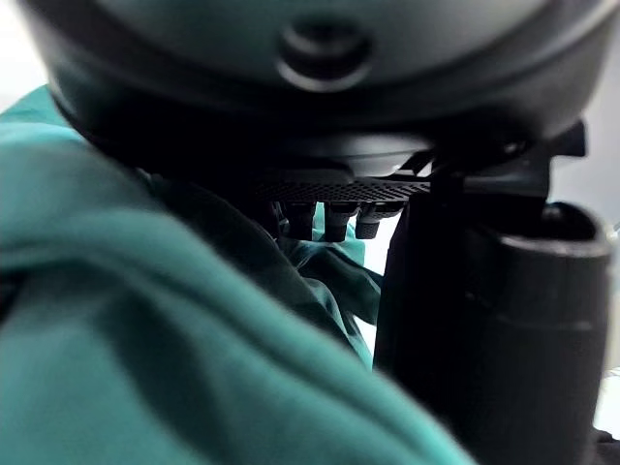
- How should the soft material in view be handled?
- Pinch a fold of it gently and lift slowly, so it doesn't snag on the black parts.
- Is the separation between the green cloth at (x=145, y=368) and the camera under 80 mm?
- yes
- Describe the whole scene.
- Teal-green fabric fills the lower left of the view, with more of it visible further back. Black gripper or machine parts cover the top and right, and some are blurry because they are so close to the camera. The background that shows around the edges is pale and bright.
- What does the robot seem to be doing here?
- Handling a piece of fabric
